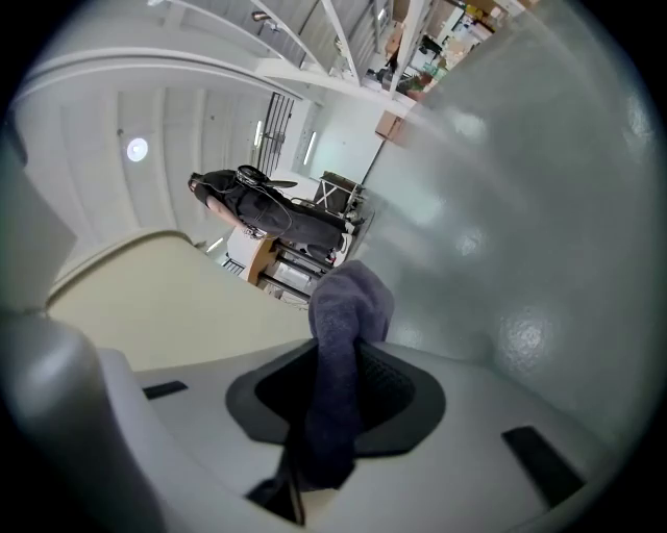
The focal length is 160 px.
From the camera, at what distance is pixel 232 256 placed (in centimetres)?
538.0

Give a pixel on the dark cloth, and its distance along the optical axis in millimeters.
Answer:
[348, 311], 106 millimeters

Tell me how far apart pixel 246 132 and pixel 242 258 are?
5.462 meters

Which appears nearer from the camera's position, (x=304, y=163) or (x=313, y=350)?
(x=313, y=350)

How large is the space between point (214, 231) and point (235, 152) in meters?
3.604

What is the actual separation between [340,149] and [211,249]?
660.5 cm

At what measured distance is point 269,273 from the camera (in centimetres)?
187.1

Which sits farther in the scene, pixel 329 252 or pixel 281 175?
pixel 281 175

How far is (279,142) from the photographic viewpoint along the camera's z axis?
412.9 cm

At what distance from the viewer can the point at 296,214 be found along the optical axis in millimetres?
1177

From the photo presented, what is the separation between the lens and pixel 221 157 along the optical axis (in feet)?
15.782

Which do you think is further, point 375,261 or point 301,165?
point 301,165

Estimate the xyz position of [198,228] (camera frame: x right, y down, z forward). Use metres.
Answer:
(-5.966, -1.399, 5.540)

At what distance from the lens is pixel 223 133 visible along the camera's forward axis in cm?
416.6

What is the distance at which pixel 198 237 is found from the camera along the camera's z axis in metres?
5.405

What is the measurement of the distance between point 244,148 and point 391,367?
8554mm

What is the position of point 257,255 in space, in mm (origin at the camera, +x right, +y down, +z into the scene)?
(-694, -44, 1335)

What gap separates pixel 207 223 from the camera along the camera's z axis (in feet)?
19.442
